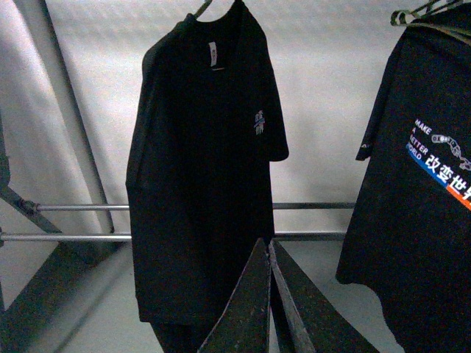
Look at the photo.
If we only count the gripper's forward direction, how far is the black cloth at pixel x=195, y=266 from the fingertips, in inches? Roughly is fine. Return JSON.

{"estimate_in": 7}

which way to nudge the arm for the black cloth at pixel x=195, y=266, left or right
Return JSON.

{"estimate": "left"}

